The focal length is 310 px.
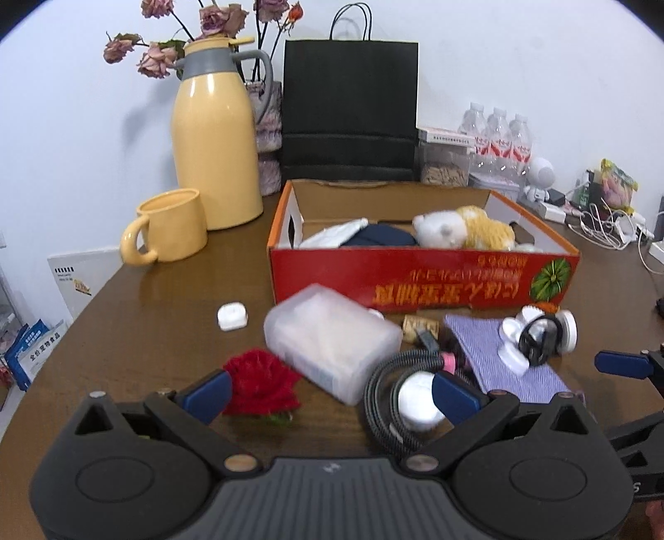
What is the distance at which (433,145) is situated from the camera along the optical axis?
19.60 inches

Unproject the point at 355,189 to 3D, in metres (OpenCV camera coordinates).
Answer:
(0.033, -0.161, 0.430)

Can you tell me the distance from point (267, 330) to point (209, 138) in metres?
0.322

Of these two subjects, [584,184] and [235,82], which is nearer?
[235,82]

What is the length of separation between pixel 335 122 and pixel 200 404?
54.6 cm

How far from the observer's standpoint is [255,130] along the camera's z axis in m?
0.421

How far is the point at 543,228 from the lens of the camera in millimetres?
316

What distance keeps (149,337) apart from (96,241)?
781 mm

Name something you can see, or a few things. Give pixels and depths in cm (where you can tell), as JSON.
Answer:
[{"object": "navy pouch", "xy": [378, 237], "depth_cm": 35.1}, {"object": "braided cable coil", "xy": [386, 399]}, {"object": "red fuzzy flower", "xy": [262, 382], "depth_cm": 18.4}, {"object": "red cardboard box", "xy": [423, 283], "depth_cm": 26.4}, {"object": "black paper bag", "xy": [351, 112], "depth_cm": 49.3}, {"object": "yellow mug", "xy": [170, 227], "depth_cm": 34.8}]

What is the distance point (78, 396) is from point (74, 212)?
854mm

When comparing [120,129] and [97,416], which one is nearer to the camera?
[97,416]

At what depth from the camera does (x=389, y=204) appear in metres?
0.444

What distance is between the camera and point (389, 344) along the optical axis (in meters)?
0.202

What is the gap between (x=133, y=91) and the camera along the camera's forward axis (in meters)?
0.511

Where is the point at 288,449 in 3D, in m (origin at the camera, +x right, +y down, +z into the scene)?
(-0.028, 0.094, 0.177)

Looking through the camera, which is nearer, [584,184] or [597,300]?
[597,300]

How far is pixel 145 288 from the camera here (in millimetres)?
325

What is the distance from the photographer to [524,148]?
552mm
